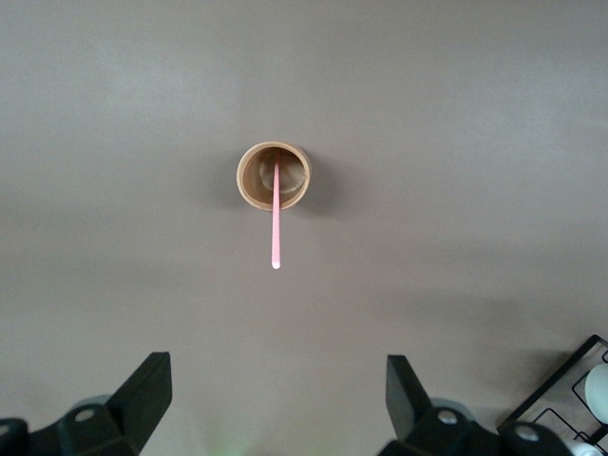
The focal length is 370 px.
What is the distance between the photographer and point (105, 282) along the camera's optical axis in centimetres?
59.2

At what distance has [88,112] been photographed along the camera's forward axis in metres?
0.535

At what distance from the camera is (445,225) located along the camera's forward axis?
544 mm

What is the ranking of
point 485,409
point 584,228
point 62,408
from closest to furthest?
point 584,228 < point 485,409 < point 62,408

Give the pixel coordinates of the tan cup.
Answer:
(274,174)

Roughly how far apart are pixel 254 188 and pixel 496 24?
0.387 m

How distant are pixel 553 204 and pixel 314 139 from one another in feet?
1.177

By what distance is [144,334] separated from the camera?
0.610 m

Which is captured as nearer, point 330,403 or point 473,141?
point 473,141

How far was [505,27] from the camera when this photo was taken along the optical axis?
19.00 inches

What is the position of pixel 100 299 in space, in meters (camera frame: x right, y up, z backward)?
(-0.339, -0.116, -0.600)

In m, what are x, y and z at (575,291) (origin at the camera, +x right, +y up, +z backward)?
(0.410, -0.094, -0.555)

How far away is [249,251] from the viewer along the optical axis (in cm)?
56.8

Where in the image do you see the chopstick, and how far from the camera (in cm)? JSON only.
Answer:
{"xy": [275, 216], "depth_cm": 41.8}

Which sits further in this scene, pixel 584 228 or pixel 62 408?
pixel 62 408

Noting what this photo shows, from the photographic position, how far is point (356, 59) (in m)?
0.501

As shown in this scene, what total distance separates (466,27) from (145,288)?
60.7 centimetres

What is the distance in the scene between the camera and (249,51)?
0.506 metres

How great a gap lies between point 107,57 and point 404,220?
487 mm
